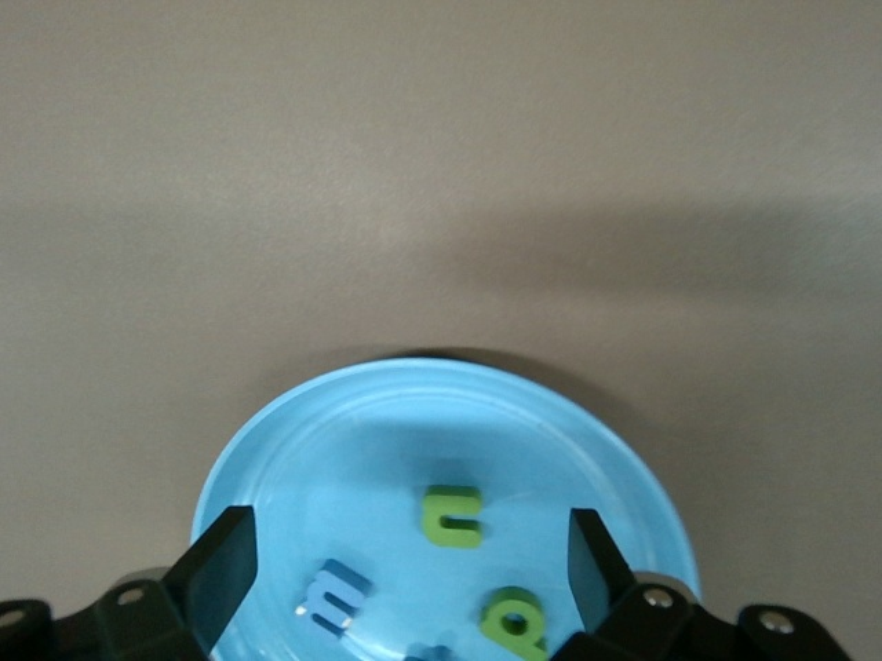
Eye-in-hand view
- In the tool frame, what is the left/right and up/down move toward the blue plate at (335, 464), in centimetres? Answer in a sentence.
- Aiming the tool tip at the blue plate without moving forward requires 3.5 cm left and 0.4 cm up.
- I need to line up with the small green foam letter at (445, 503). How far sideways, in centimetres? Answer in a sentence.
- The lateral offset of the small green foam letter at (445, 503) from the gripper fingertips is 1.0 cm right.
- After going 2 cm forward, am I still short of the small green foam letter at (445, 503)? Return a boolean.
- True
